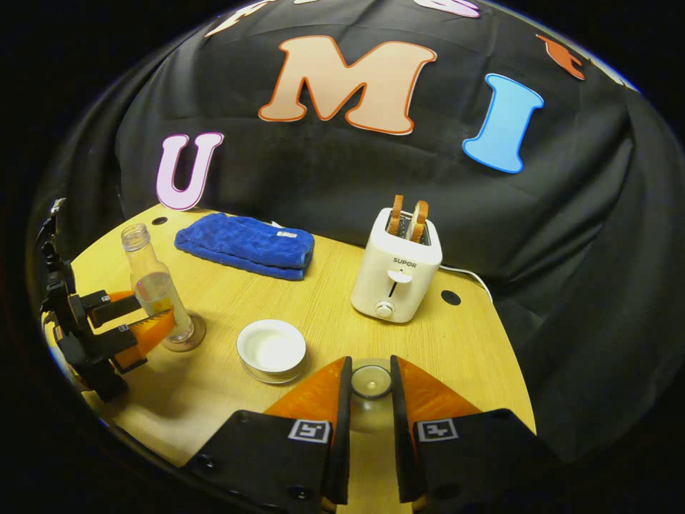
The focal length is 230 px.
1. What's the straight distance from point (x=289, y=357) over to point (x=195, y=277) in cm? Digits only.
31.1
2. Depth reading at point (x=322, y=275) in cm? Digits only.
51.0
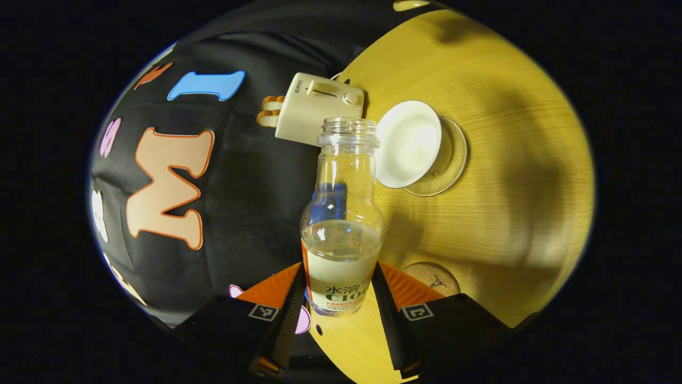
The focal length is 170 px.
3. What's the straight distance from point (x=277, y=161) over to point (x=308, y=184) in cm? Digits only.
12.3
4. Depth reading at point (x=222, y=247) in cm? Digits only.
37.2
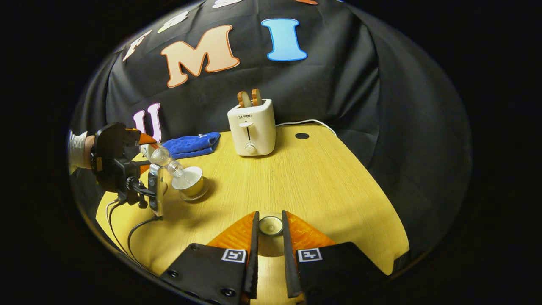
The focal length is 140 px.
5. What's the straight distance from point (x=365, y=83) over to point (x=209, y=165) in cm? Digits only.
75.8
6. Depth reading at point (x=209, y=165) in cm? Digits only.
41.8
